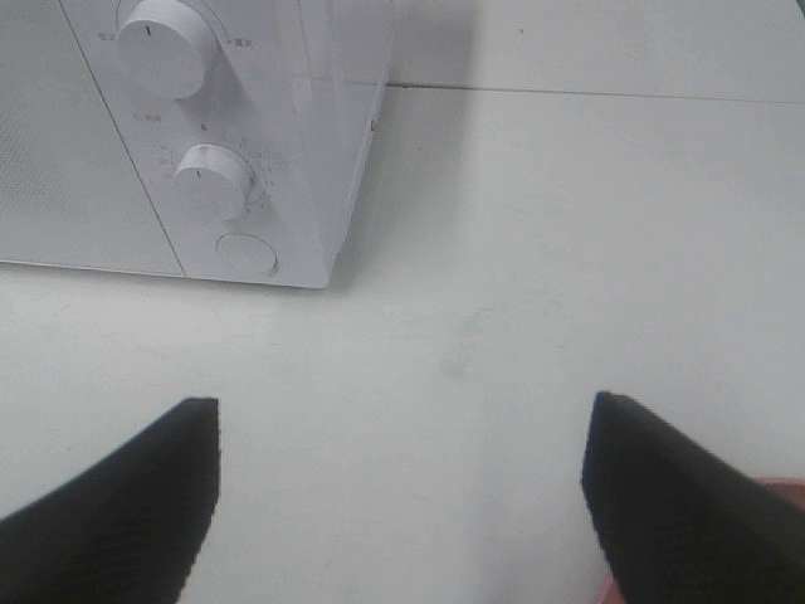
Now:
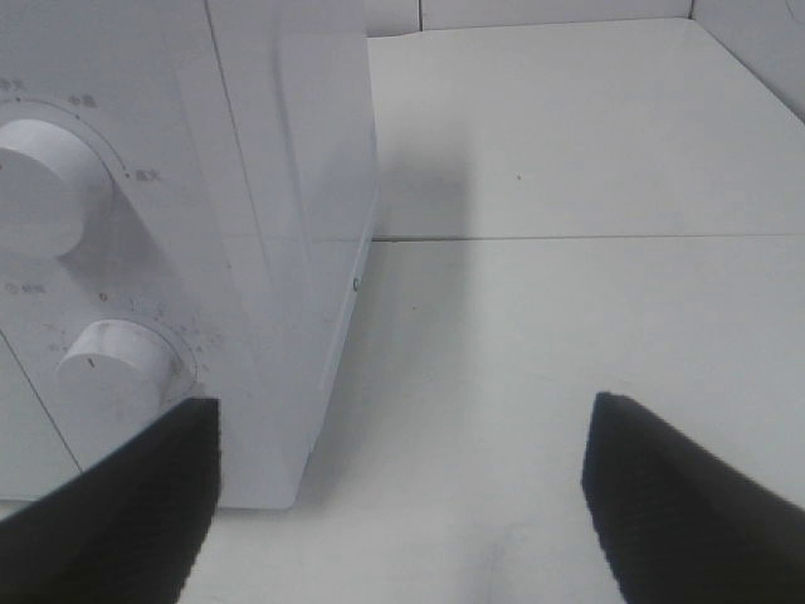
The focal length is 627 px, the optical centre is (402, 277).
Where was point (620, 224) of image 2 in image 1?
[604, 82]
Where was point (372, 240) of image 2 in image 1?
[387, 85]
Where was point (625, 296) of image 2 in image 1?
[596, 146]
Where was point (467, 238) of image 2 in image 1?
[469, 88]
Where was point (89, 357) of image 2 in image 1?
[197, 170]
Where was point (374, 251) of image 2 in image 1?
[388, 95]
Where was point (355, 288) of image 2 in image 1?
[372, 129]
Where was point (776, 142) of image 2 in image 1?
[762, 8]
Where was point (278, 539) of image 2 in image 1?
[315, 310]
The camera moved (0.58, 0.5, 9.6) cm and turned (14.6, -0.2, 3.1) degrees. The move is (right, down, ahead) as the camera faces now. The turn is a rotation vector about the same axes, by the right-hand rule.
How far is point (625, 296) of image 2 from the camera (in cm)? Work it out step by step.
In image 1: (596, 146)
Lens distortion: small
Without the rotation = (596, 146) rotated by (-14.6, 0.2, -3.1) degrees = (591, 297)
Disparity in x = 591 − 625 = -34 px
Pixels from centre = 591 − 402 = 189 px
Depth = (focal length × move right − pixels from centre × move ahead) ÷ disparity = (627 × 0.58 − 189 × 9.6) ÷ (-34) = (363.66 − 1814.4) ÷ (-34) = -1450.74 ÷ (-34) = 42.7 cm
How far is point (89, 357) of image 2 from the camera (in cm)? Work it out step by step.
In image 1: (197, 170)
Lens distortion: small
Without the rotation = (197, 170) rotated by (-14.6, 0.2, -3.1) degrees = (200, 342)
Disparity in x = 200 − 89 = 111 px
Pixels from centre = 200 − 402 = -202 px
Depth = (focal length × move right − pixels from centre × move ahead) ÷ disparity = (627 × 0.58 − (-202) × 9.6) ÷ 111 = (363.66 − (-1939.2)) ÷ 111 = 2302.86 ÷ 111 = 20.7 cm
